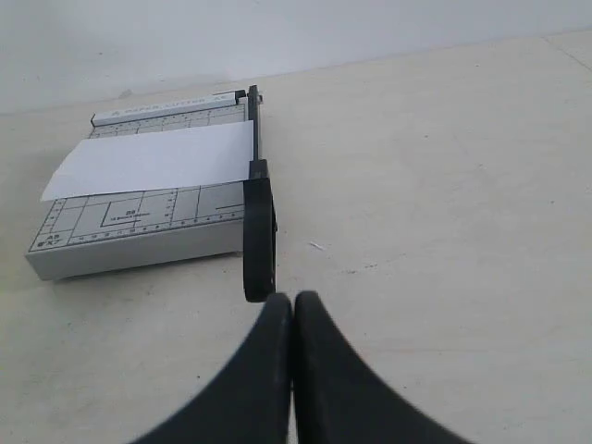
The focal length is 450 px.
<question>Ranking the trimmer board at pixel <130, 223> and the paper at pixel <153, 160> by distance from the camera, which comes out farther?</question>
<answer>the paper</answer>
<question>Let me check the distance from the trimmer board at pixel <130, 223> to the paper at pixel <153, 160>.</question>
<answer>94 millimetres</answer>
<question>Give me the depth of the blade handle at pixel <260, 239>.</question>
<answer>290 millimetres</answer>
